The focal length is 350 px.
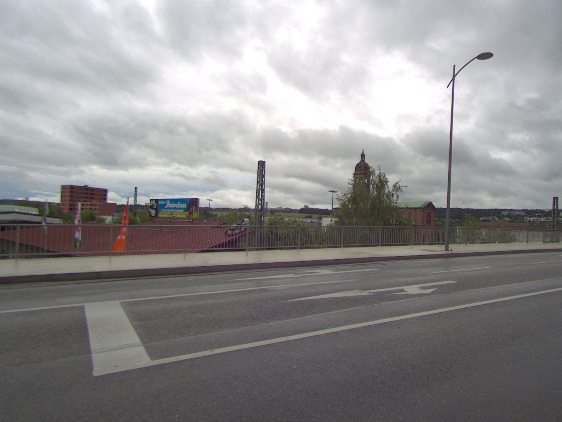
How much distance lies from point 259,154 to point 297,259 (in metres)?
13.5

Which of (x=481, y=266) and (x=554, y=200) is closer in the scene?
(x=481, y=266)

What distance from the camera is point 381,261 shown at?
9.17 m

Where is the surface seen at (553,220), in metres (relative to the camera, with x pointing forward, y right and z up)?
(42.46, 33.68, -1.12)

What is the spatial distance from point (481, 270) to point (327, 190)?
3985cm

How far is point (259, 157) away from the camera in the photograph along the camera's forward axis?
72.1 feet

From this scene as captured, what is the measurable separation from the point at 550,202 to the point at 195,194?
141ft

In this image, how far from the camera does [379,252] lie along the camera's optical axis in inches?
509

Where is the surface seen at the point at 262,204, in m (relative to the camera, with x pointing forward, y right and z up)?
(21.79, -1.13, 0.38)

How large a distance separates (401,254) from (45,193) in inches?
1384

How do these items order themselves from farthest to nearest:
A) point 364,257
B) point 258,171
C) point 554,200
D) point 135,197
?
point 135,197, point 554,200, point 258,171, point 364,257

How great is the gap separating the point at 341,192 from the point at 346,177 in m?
1.98

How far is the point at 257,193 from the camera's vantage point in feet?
70.9

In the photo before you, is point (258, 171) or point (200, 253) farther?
point (258, 171)

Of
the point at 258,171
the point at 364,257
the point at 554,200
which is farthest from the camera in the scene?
the point at 554,200

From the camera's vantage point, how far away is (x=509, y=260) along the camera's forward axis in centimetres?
1135

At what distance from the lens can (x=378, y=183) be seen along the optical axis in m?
26.9

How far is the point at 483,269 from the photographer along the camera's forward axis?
332 inches

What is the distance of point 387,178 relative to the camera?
26.7 meters

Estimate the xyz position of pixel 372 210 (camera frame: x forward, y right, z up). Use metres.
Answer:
(28.37, 7.53, 0.06)

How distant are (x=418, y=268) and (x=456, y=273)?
0.80 metres

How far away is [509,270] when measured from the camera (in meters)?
8.45

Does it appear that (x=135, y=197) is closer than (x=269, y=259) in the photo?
No
